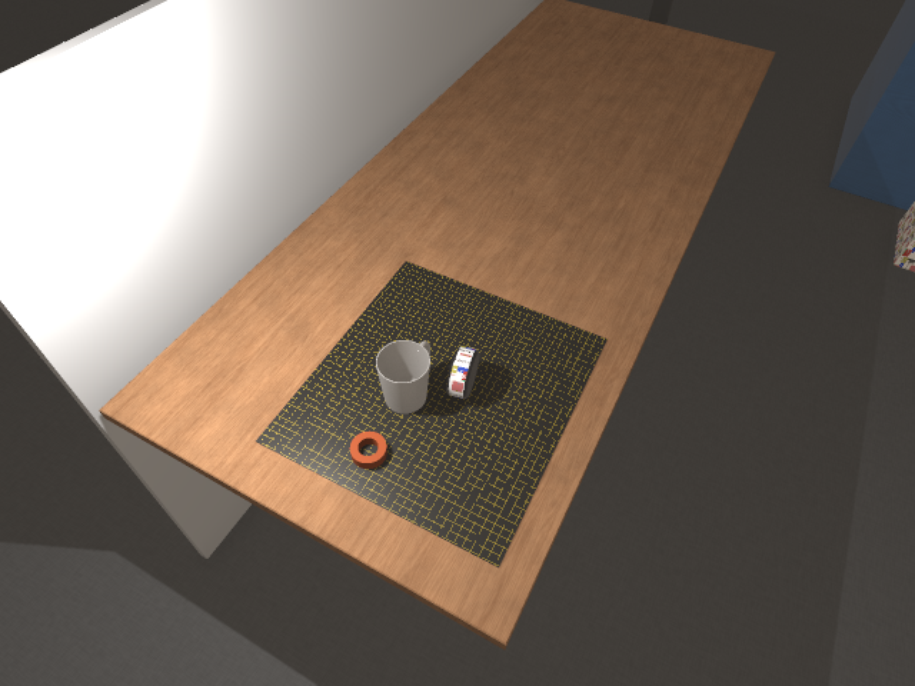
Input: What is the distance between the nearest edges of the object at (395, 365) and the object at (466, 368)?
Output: approximately 3.0 cm
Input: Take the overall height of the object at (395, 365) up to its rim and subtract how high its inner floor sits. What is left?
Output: approximately 9.0 cm
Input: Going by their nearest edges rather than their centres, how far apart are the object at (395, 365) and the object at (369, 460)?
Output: approximately 5.6 cm
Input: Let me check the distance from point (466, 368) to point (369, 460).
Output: approximately 21.0 cm
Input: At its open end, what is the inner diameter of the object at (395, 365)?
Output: approximately 8.2 cm
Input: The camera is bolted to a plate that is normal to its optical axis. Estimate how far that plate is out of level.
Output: approximately 39°
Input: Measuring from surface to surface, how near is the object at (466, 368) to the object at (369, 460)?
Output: approximately 12.8 cm
